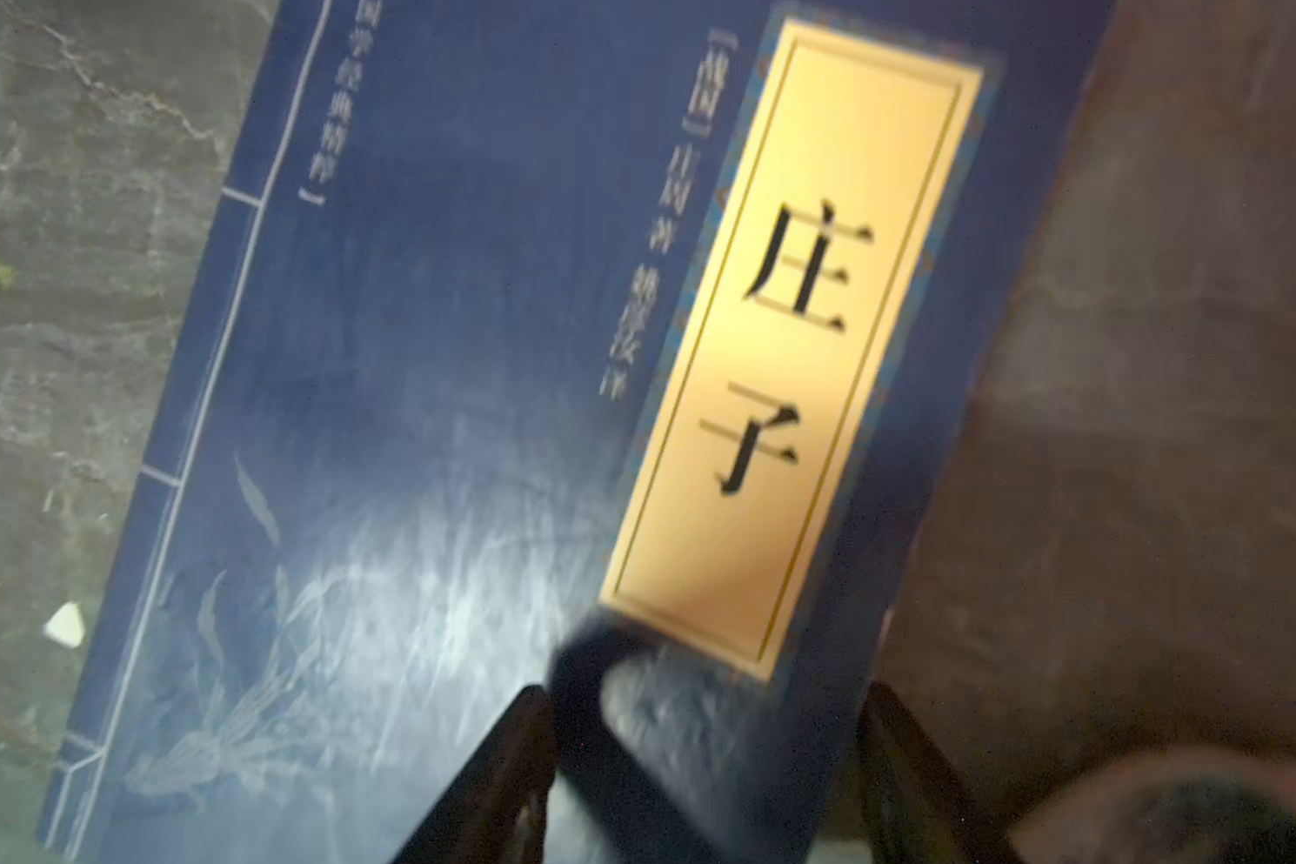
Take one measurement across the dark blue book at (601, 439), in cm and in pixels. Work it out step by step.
Real size ≈ 13.2 cm
Edge pixels: (188, 313), (913, 535)
Apparent size = sqrt((913 - 188)^2 + (535 - 313)^2) = 758 px
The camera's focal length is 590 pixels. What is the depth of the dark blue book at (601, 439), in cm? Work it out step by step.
Depth = focal length * real size / apparent size = 590 * 13.2 / 758 = 10.3 cm
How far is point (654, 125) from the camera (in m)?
0.10
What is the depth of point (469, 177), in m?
0.10
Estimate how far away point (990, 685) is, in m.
0.10
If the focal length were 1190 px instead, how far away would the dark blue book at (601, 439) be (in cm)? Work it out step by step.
Depth = focal length * real size / apparent size = 1190 * 13.2 / 758 = 20.7 cm
